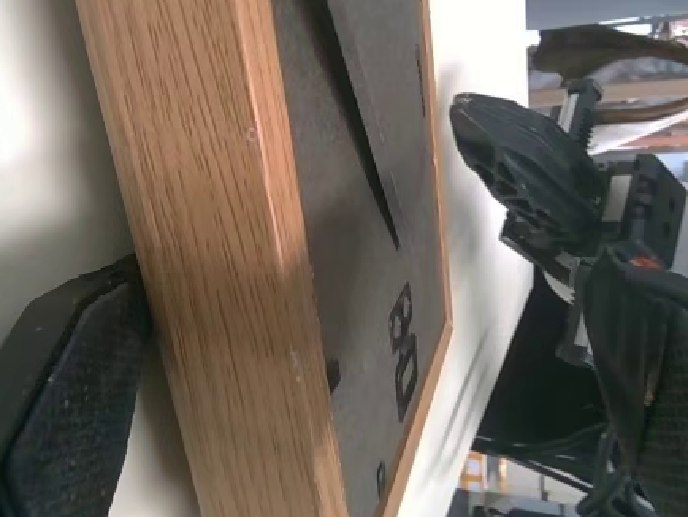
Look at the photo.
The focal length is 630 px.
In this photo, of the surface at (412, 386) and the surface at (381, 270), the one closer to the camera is the surface at (381, 270).
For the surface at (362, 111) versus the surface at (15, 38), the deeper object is the surface at (362, 111).
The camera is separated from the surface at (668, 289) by 3.2 in.
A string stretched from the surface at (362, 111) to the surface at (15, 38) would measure 2.2 in.
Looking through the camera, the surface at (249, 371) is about 3.4 in away.
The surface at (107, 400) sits 3.0 in from the camera.
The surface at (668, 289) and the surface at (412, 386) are 3.3 in apart.
